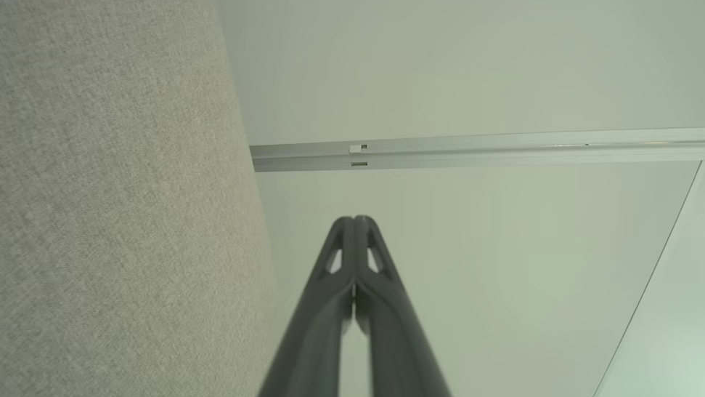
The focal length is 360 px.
Q: Need the farther of the point at (237, 35) and the point at (41, 358) from the camera.
A: The point at (237, 35)
Q: what is distance of the point at (441, 56) to the camera
A rough figure will do.
A: 0.65 m
Q: How far away does the point at (460, 16) sit from the point where this was shot? A rough figure will do.
A: 0.62 m
Q: Can you tell me which is farther away, the point at (460, 275) or the point at (226, 262)?
A: The point at (460, 275)
Q: Give an estimate of the distance between the point at (620, 253) and the point at (441, 56). A rough figure will do.
A: 0.66 m
Q: Range to the point at (620, 253)? A rough figure will do.
A: 0.86 m
Q: Work out how far the point at (41, 358) is from the point at (460, 275). A rough figure will do.
A: 0.89 m
Q: Taking depth into account, what's the distance between the point at (237, 35) and the point at (460, 16)? A rough figure will do.
A: 0.40 m
